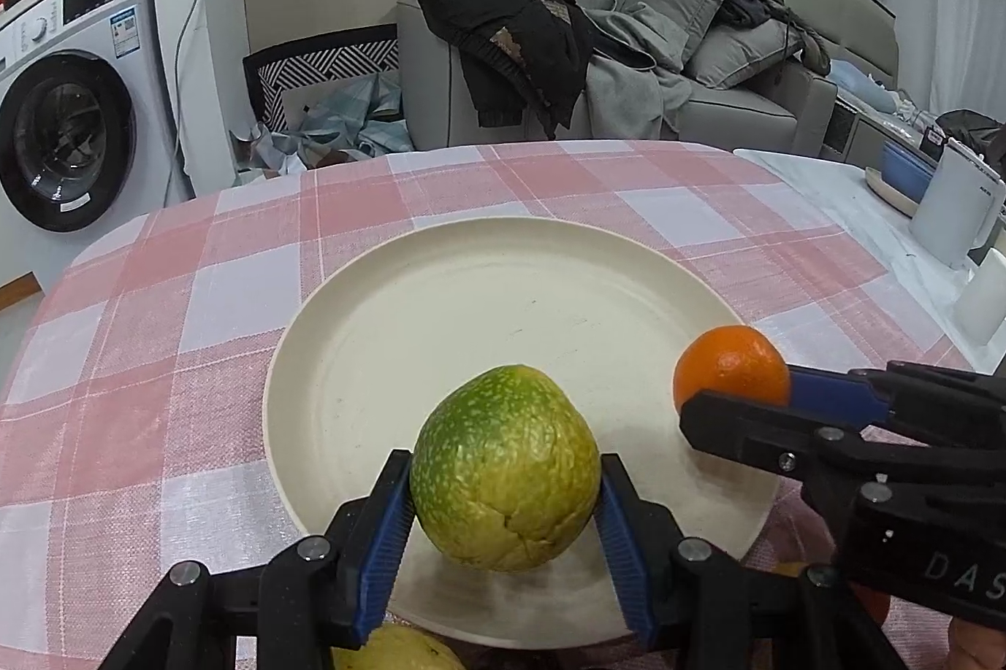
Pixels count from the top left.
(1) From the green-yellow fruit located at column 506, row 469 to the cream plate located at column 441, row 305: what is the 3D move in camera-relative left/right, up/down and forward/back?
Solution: 1.1 inches left, 1.7 inches up, 4.6 inches forward
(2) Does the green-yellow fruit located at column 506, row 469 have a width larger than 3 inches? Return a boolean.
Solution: False
